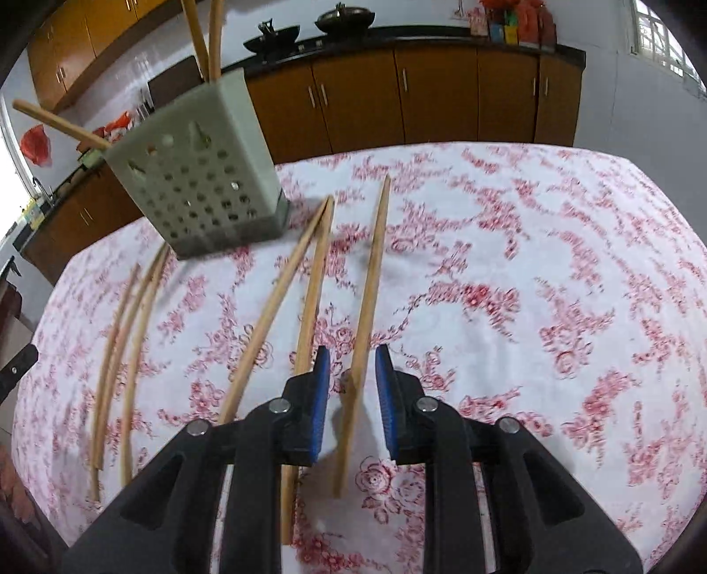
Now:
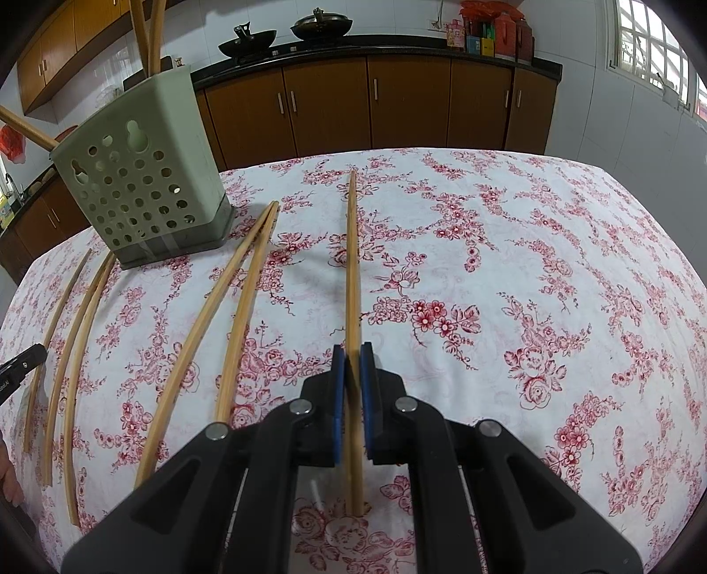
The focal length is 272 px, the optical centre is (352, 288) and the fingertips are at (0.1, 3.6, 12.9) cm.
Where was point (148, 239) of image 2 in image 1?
[208, 232]
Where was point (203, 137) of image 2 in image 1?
[260, 136]
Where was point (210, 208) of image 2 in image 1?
[272, 201]
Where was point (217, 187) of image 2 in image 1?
[275, 182]
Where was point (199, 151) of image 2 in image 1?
[259, 149]
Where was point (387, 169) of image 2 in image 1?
[430, 164]
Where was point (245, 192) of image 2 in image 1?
[297, 186]
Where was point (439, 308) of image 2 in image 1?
[485, 290]
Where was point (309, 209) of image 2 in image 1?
[362, 202]
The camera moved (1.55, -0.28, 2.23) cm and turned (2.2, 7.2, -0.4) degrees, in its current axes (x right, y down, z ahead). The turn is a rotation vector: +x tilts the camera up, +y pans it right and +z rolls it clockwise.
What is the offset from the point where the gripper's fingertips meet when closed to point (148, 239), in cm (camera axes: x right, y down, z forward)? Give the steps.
Match in image 1: (208, 232)
Lens distortion: too large to triangulate
Estimated depth ≈ 17.6 cm
Right of the camera ≈ -16.9 cm
Down from the camera ≈ -4.0 cm
From the fingertips = (right, down, depth) − fingertips = (-16.9, -4.0, 17.6) − (0.1, 3.6, 12.9) = (-17.0, -7.6, 4.7) cm
If I closed now, would that point be between the fingertips? no
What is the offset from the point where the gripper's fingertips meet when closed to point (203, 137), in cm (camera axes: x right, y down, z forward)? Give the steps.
Match in image 1: (260, 136)
Lens distortion: too large to triangulate
Estimated depth ≈ 15.7 cm
Right of the camera ≈ -11.1 cm
Down from the camera ≈ -11.2 cm
From the fingertips = (right, down, depth) − fingertips = (-11.1, -11.2, 15.7) − (0.1, 3.6, 12.9) = (-11.2, -14.8, 2.8) cm
If I closed now, would that point be between the fingertips? no
